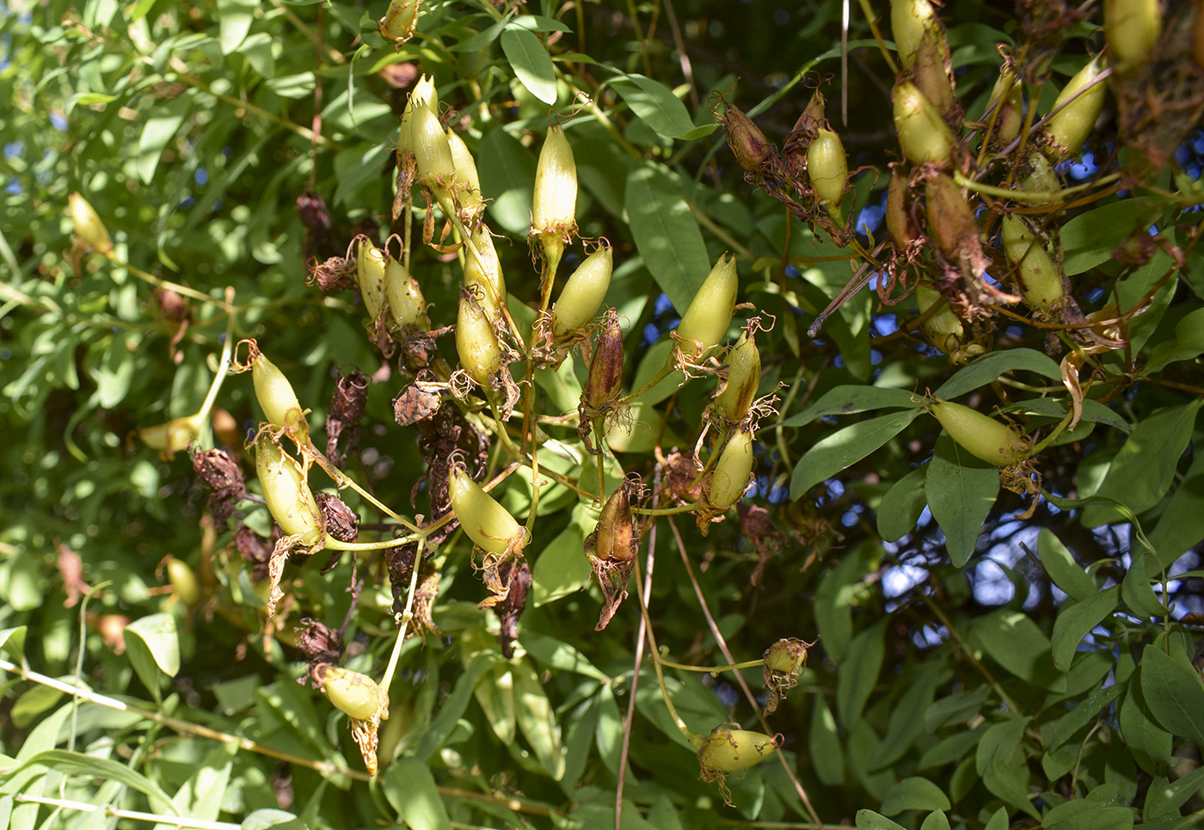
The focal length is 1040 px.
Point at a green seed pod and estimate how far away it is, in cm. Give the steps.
Pixel: (554, 194)
Opposite edges: (551, 261), (557, 124)
Size in pixels = √((557 − 551)² + (261 − 124)²) = 137 px
True size ≈ 1.7 cm
Distance from the camera = focal length × true size ÷ size in pixels = 1040 × 1.7 ÷ 137 = 12.9 cm
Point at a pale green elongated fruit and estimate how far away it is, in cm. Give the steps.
Pixel: (286, 492)
Opposite edges: (259, 433), (313, 544)
Size in pixels = √((313 − 259)² + (544 − 433)²) = 123 px
True size ≈ 1.5 cm
Distance from the camera = focal length × true size ÷ size in pixels = 1040 × 1.5 ÷ 123 = 12.7 cm
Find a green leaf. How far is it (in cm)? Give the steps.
Pixel: (99, 771)
Opposite edges: (26, 759), (178, 811)
Size in pixels = √((178 − 26)² + (811 − 759)²) = 161 px
True size ≈ 2.5 cm
Distance from the camera = focal length × true size ÷ size in pixels = 1040 × 2.5 ÷ 161 = 16.1 cm
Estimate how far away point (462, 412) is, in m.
0.142
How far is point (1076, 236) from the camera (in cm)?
13.6
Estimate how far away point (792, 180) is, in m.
0.134
